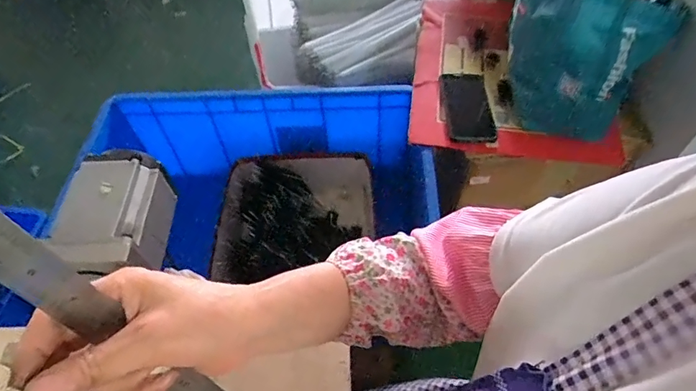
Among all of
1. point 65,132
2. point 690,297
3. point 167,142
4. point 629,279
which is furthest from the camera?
point 65,132

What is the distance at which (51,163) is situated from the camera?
1706 mm

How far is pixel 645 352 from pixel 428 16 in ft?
2.926

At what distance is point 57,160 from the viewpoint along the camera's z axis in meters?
1.723

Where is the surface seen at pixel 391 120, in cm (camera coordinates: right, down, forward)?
(8.3, -14.4, 85.5)

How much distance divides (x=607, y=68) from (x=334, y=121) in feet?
1.512

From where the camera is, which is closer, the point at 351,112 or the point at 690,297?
the point at 690,297

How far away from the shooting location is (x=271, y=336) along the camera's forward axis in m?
0.297

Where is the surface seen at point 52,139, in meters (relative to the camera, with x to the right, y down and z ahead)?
(-1.140, -0.215, 1.717)

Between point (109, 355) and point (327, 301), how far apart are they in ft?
0.488

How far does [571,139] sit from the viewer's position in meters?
0.721

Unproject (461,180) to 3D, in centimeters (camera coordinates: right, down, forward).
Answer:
(19.2, -2.5, 75.6)

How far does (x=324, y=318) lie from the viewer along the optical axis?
1.102 feet

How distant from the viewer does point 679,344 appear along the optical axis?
20.0 centimetres

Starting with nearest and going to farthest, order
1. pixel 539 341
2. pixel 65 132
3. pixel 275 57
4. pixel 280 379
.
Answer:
pixel 539 341 < pixel 280 379 < pixel 275 57 < pixel 65 132

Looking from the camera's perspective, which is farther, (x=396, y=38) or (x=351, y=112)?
(x=396, y=38)

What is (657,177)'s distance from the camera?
0.829 ft

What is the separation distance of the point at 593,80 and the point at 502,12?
26.5 centimetres

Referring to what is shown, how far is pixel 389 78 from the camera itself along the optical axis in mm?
1062

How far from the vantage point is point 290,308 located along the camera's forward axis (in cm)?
30.9

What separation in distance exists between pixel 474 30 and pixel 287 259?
58.1cm

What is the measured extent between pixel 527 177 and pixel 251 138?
55.0 cm

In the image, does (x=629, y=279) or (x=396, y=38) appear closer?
(x=629, y=279)
